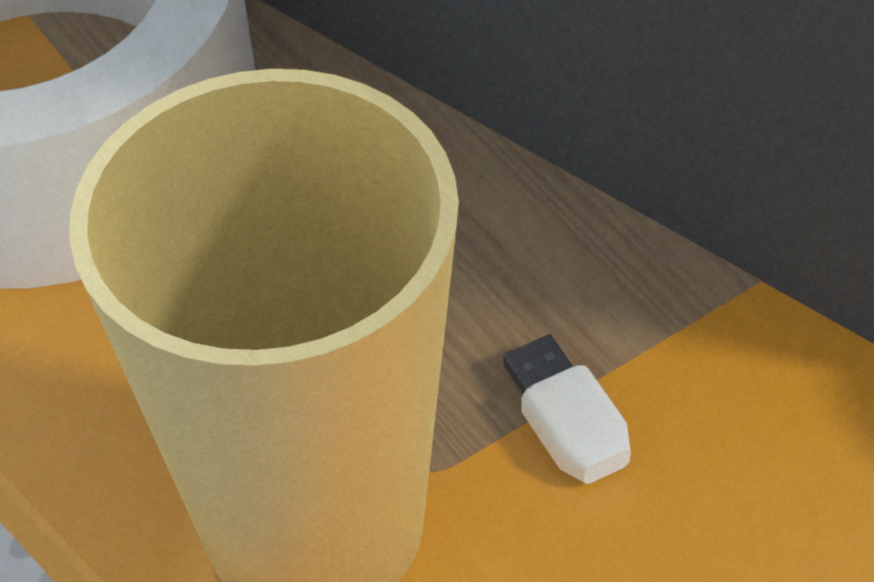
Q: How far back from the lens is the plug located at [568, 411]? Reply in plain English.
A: Around 410 mm.
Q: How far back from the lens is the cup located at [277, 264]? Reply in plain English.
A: Around 379 mm.
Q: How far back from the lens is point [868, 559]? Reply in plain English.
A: Around 398 mm.
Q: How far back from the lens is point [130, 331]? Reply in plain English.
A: Around 312 mm.
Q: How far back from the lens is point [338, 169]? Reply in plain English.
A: Around 358 mm.
